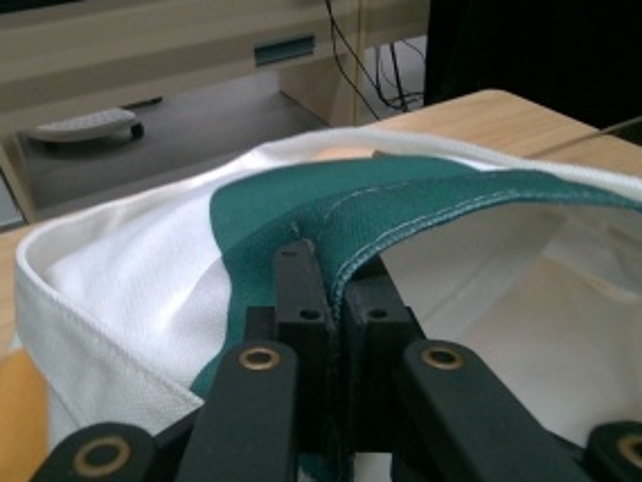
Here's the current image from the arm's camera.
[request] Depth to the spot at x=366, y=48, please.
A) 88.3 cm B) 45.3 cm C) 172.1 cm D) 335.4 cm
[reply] C) 172.1 cm
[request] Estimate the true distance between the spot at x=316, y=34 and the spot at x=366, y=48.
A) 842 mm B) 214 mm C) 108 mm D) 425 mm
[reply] B) 214 mm
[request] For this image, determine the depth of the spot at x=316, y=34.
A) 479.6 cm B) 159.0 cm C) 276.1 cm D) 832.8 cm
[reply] B) 159.0 cm
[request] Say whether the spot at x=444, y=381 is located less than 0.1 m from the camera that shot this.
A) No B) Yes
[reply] B) Yes
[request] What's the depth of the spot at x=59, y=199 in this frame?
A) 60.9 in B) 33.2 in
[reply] A) 60.9 in
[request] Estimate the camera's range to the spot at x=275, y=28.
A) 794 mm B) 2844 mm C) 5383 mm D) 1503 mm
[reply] D) 1503 mm
